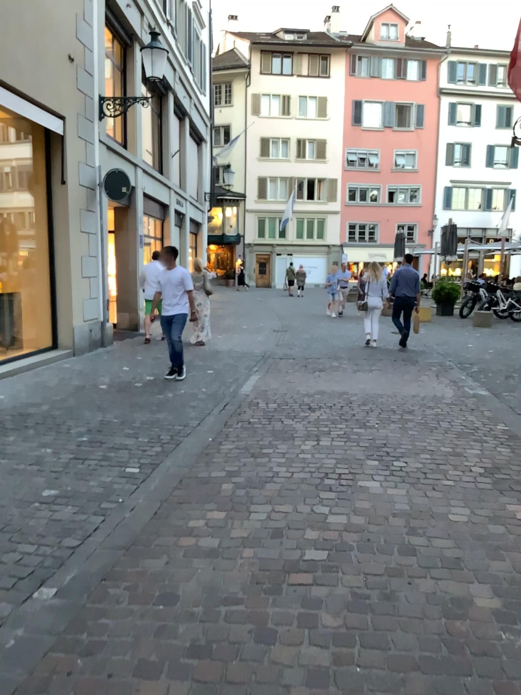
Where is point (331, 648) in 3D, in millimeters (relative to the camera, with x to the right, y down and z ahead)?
(255, 1101, 2072)

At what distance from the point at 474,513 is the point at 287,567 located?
125cm

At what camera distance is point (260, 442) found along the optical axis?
15.4ft

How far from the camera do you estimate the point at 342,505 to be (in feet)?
11.1

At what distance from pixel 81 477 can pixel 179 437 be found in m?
1.11

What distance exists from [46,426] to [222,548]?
8.84 feet

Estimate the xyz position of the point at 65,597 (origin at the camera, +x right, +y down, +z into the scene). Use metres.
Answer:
(-0.82, 1.09, 2.46)

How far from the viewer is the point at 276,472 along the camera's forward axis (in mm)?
3965

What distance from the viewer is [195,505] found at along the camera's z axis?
343 cm

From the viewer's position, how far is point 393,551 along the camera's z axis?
2.81m

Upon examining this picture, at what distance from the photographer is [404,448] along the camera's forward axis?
14.7 feet

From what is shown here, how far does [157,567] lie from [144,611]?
0.36 m

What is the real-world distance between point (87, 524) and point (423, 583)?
1.79 metres

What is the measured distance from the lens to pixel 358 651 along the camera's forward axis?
2.06 m

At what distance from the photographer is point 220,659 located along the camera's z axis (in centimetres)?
204

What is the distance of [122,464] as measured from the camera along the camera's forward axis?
414 cm

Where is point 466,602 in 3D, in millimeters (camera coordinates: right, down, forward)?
(846, 1072, 2371)
